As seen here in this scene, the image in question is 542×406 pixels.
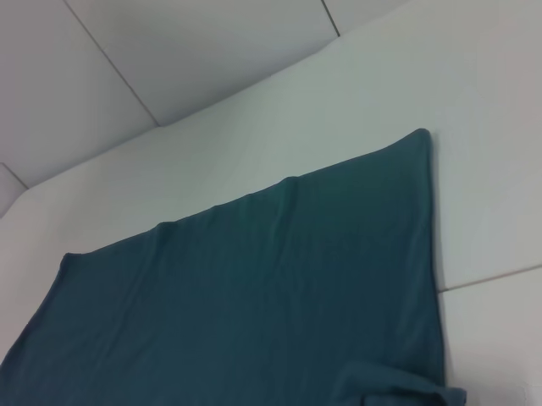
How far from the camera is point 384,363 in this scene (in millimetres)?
343

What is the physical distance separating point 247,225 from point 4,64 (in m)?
0.684

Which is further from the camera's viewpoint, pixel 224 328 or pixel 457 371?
pixel 224 328

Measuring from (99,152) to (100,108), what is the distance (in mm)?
107

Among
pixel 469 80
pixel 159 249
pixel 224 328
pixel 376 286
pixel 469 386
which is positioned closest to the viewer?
pixel 469 386

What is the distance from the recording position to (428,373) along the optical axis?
32.3cm

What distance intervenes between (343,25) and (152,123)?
0.409 metres

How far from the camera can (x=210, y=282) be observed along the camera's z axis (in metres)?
0.522

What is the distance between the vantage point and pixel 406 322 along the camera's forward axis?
0.359m

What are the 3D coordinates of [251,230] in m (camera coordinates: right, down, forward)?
(-0.026, 0.028, 0.552)

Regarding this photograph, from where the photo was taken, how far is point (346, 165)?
54.9cm

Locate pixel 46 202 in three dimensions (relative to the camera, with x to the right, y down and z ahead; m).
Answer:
(-0.456, -0.004, 1.026)

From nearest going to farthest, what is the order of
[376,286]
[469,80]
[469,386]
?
[469,386] → [376,286] → [469,80]

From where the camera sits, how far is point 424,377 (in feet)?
1.054

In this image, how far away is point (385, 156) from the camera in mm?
523

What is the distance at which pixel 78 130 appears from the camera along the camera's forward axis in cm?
103.6

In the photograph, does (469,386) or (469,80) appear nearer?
(469,386)

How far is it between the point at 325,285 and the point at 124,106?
69.4cm

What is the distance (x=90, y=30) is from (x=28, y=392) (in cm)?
61.2

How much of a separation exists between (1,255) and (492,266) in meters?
0.864

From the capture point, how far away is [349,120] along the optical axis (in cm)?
62.1

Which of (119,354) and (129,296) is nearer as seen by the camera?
(119,354)

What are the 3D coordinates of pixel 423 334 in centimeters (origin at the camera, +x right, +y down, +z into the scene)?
(9.9, 8.7, 34.5)
